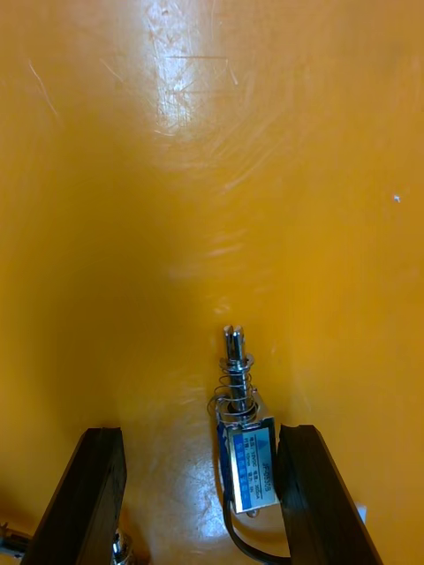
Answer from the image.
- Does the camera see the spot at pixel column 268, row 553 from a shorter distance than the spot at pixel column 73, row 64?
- no
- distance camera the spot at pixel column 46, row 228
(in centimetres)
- Maybe 8.4 cm.
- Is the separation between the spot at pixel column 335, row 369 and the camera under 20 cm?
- yes
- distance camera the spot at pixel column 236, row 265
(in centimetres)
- 9.4 cm, roughly.
